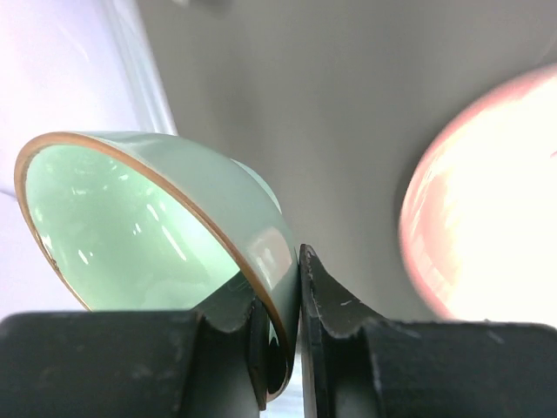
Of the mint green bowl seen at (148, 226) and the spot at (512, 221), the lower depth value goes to the mint green bowl seen at (148, 226).
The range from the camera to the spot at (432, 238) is 27.4 cm.
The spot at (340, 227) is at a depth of 30.9 cm.
